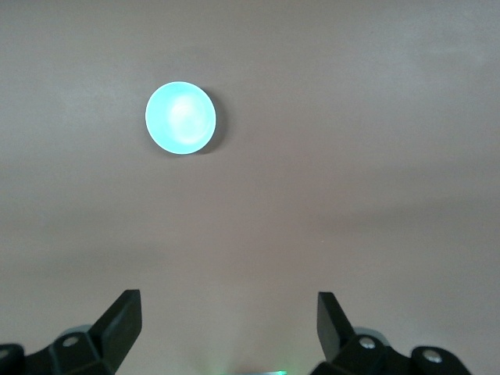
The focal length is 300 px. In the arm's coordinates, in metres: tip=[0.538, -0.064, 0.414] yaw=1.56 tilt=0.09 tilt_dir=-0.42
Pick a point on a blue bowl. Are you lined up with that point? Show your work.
Blue bowl: at (180, 108)
Going straight down, the gripper lands at: (251, 176)
Gap right in the picture ≈ -0.127 m
Gap up in the picture ≈ 0.126 m
Picture right, in the arm's axes = (cos(yaw), sin(yaw)) = (cos(1.56), sin(1.56)) = (0.011, 1.000)
Picture up, in the arm's axes = (-sin(yaw), cos(yaw)) = (-1.000, 0.011)
Move = gap right · picture right + gap up · picture up = -0.127 · (0.011, 1.000) + 0.126 · (-1.000, 0.011) = (-0.127, -0.126) m
Goal = tip + move = (0.538, -0.064) + (-0.127, -0.126) = (0.411, -0.190) m
Length of the move = √((-0.127)² + (-0.126)²) = 0.179 m
Lined up (within 0.02 m)? 0.179 ≥ 0.02, so no
